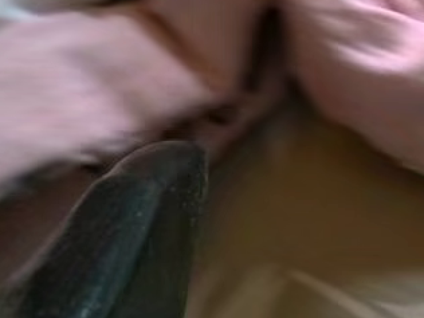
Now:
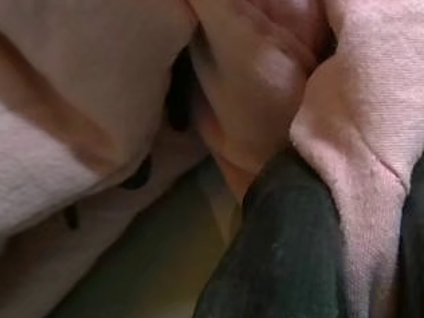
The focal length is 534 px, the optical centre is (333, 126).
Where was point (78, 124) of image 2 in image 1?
[205, 60]
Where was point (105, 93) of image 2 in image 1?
[220, 44]
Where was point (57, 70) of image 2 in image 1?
[199, 32]
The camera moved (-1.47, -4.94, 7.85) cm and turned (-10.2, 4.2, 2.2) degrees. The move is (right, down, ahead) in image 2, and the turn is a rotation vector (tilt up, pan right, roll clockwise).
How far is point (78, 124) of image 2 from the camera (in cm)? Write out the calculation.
Match in image 1: (205, 60)
Lens distortion: small
Without the rotation = (205, 60) rotated by (10.2, -4.2, -2.2) degrees = (152, -36)
Shift in y = -36 − 124 = -160 px
Pixels from centre = -36 − 126 = -162 px
Depth = (focal length × move down − pixels from centre × move ahead) ÷ shift = (534 × (-4.94) − (-162) × 7.85) ÷ (-160) = (-2637.96 − (-1271.7)) ÷ (-160) = -1366.26 ÷ (-160) = 8.5 cm
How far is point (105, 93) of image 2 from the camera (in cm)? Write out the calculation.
Match in image 1: (220, 44)
Lens distortion: small
Without the rotation = (220, 44) rotated by (10.2, -4.2, -2.2) degrees = (167, -54)
Shift in y = -54 − 93 = -147 px
Pixels from centre = -54 − 126 = -180 px
Depth = (focal length × move down − pixels from centre × move ahead) ÷ shift = (534 × (-4.94) − (-180) × 7.85) ÷ (-147) = (-2637.96 − (-1413)) ÷ (-147) = -1224.96 ÷ (-147) = 8.3 cm
